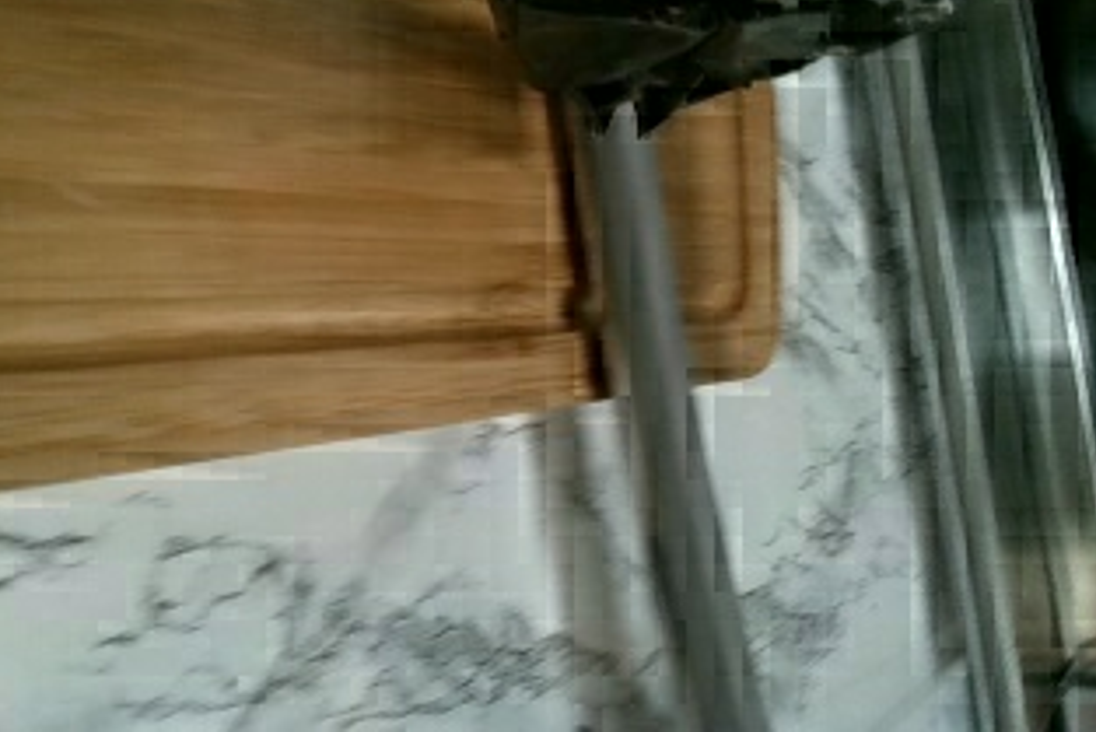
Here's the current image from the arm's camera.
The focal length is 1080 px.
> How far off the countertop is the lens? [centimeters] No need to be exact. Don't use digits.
sixteen centimetres
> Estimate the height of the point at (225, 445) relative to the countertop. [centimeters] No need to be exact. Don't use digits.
two centimetres
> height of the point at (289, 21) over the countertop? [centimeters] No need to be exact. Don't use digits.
two centimetres
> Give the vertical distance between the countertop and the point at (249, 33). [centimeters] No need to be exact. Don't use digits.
two centimetres
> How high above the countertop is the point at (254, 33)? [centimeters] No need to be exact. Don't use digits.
two centimetres
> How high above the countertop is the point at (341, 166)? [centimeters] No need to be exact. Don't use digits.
two centimetres
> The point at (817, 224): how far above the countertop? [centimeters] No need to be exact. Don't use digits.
zero centimetres
